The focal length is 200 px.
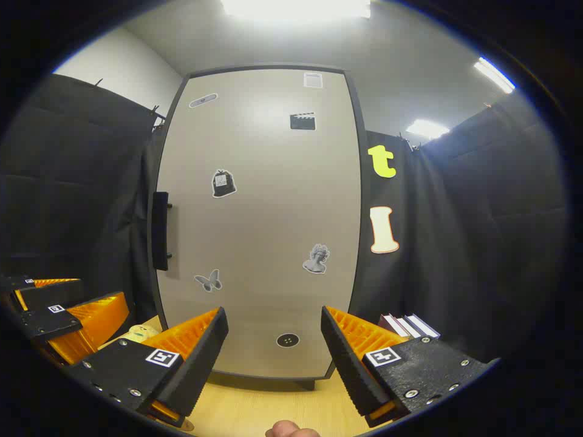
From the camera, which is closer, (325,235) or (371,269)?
(325,235)

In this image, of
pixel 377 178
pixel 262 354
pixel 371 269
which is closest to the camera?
pixel 262 354

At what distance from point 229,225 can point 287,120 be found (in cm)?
23.0

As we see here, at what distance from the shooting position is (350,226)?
0.297m

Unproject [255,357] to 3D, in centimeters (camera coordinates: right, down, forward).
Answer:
(-6.3, 31.6, 28.9)

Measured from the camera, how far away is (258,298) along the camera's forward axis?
294 mm

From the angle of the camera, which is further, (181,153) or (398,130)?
(398,130)

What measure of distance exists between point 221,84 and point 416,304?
47.12 inches

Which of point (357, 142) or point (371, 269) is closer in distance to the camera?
point (357, 142)

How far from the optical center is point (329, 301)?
29.5 cm

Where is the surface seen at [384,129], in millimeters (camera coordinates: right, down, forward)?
(784, -827, 1308)

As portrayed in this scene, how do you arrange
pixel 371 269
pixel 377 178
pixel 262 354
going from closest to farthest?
pixel 262 354
pixel 371 269
pixel 377 178

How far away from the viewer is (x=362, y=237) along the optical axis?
0.296m

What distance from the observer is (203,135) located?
11.83 inches

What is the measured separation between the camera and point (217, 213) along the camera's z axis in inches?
11.67

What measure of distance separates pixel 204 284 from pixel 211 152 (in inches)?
10.38

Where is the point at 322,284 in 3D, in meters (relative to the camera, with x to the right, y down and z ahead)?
(0.053, 0.121, 0.296)

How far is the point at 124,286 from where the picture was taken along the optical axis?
627mm

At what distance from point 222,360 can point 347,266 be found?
0.346m

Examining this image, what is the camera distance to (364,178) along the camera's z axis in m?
0.298

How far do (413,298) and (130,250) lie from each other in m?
1.479

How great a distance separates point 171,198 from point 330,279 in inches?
12.47

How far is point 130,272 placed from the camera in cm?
70.3
